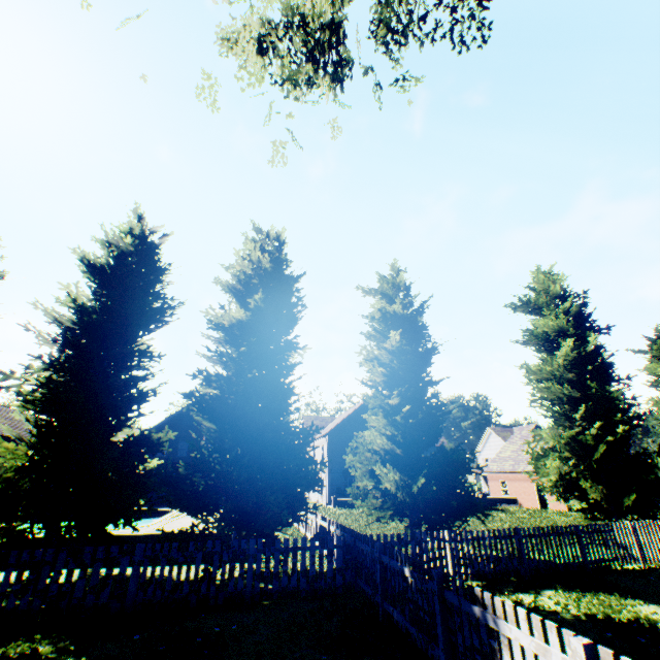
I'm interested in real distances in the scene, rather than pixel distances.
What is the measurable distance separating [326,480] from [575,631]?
29.4 metres

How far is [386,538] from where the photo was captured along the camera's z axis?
29.5ft

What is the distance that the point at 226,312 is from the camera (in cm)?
1085

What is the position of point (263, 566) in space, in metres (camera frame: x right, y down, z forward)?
(-2.18, 7.74, 10.80)

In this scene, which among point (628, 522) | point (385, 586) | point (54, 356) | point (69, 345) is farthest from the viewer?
point (628, 522)

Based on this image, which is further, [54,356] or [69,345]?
[69,345]

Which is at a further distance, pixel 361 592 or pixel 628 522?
pixel 628 522

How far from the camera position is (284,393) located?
35.2 ft

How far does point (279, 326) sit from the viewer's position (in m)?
12.4

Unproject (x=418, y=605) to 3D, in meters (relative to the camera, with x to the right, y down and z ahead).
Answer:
(1.49, 4.66, 5.57)

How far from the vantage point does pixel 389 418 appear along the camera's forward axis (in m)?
13.2

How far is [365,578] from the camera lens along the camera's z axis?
792 centimetres

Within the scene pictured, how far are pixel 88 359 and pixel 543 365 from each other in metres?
19.1

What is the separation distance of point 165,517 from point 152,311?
18.0m

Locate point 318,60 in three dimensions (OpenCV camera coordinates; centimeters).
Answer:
(-25, -578, 707)

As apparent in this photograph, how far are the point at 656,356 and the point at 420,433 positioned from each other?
17.3m

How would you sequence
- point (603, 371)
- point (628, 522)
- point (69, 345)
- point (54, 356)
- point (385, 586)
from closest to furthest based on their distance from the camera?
point (385, 586) → point (54, 356) → point (69, 345) → point (628, 522) → point (603, 371)

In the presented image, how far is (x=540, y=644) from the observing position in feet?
10.6

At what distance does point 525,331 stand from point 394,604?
16196mm

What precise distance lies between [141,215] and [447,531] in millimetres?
15233

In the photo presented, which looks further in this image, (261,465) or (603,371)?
(603,371)

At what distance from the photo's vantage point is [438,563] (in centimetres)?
914

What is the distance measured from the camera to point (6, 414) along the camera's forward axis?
144ft
